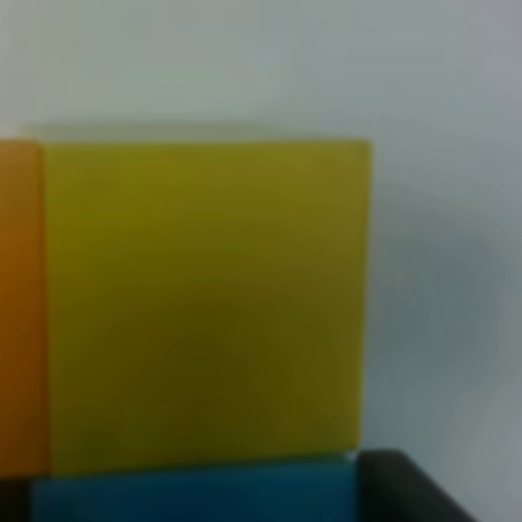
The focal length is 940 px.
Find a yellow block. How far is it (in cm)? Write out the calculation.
Location: (208, 261)
Edge pixels: (207, 142), (214, 461)
Size in pixels = sqrt((214 - 207)**2 + (461 - 142)**2) = 319 px
Physical size ~ 3.9 cm
Distance = focal length * physical size / size in pixels = 940 * 3.9 / 319 = 11.5 cm
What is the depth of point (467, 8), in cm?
15.5
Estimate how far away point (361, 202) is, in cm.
11.5
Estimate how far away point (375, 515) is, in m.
0.121
